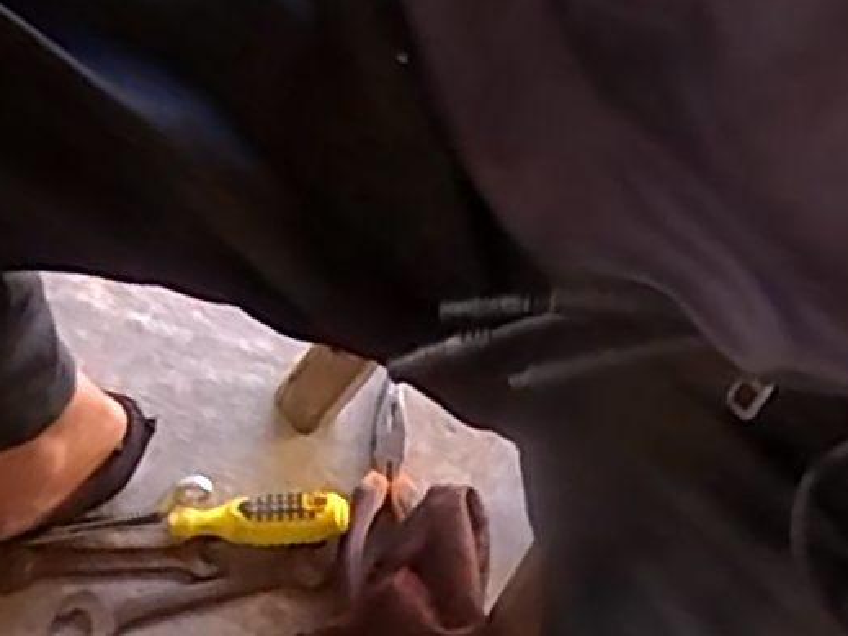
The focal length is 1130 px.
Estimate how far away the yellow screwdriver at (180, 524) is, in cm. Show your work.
Edge pixels: (35, 538), (350, 517)
True size parallel to the image plane ≈ 19.7 cm
Size in pixels = √((350 − 35)² + (538 − 517)²) = 316 px
Depth = focal length × true size / size in pixels = 1130 × 19.7 / 316 = 70.4 cm
